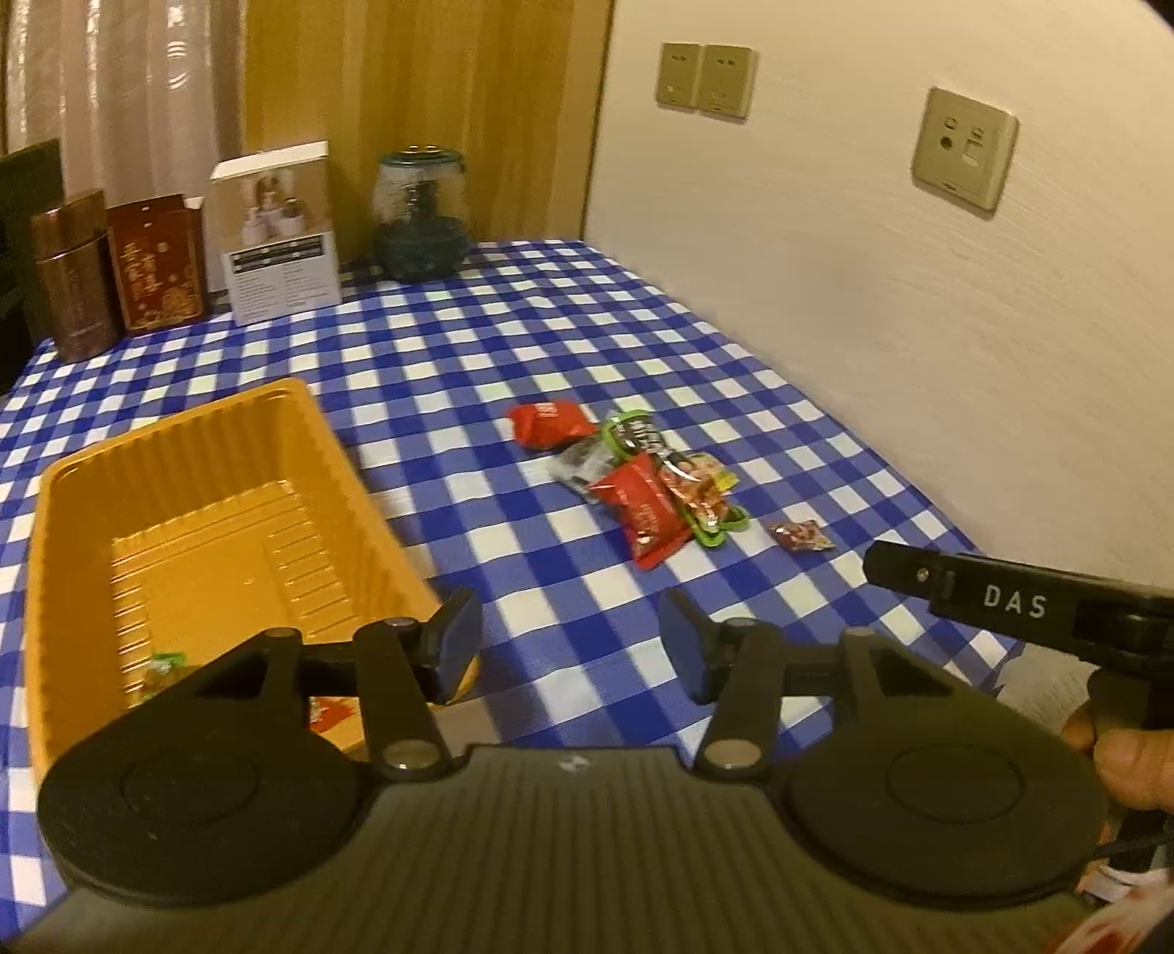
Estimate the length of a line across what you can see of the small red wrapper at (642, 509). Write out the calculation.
True span ≈ 6.5 cm
Edge pixels: (617, 467), (669, 555)
Apparent span = √((669 - 617)² + (555 - 467)²) = 102 px
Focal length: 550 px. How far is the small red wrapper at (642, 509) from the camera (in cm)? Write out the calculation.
Distance = focal length · true span / apparent span = 550 · 6.5 / 102 = 35.0 cm
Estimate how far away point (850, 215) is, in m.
0.418
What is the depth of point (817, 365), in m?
0.504
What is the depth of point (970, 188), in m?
0.299
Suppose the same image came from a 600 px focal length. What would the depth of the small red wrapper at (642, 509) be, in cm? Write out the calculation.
Distance = focal length · true span / apparent span = 600 · 6.5 / 102 = 38.2 cm
